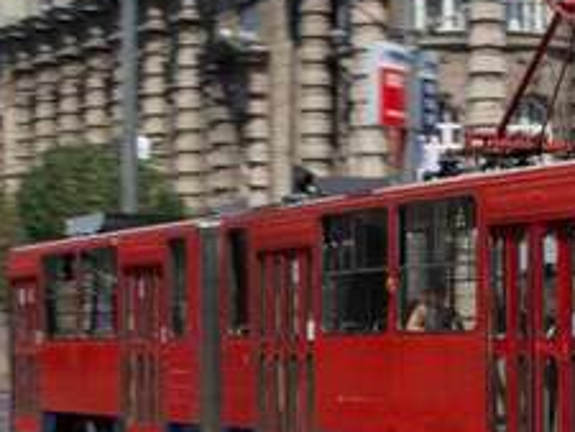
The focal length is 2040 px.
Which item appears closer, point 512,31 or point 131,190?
point 131,190

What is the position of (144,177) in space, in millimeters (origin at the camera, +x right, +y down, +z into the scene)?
(-4100, -1110, 59621)

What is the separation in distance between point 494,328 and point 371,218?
246 cm

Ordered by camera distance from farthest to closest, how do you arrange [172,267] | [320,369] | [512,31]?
[512,31], [172,267], [320,369]

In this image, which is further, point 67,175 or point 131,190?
point 67,175

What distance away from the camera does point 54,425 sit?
92.6 ft

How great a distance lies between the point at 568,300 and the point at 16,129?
6602 centimetres

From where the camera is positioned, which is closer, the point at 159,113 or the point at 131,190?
the point at 131,190

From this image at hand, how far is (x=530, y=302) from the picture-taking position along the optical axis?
16131 millimetres

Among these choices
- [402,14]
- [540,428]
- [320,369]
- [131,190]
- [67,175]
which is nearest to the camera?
[540,428]

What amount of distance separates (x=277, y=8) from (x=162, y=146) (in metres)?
9.32

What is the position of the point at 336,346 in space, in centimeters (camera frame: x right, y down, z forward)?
(46, 123, 1935)

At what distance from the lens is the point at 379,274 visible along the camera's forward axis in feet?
61.1

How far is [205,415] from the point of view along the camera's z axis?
22548 mm

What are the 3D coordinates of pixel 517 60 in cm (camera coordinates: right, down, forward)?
(590, -402, 5218)

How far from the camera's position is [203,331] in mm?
22554

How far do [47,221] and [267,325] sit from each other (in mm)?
41613

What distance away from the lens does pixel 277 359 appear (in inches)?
816

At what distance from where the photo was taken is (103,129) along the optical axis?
7014 cm

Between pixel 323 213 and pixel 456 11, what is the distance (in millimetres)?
33336

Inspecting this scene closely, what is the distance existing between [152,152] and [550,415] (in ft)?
162

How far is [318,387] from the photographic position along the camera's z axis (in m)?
19.7

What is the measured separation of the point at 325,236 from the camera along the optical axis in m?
19.6
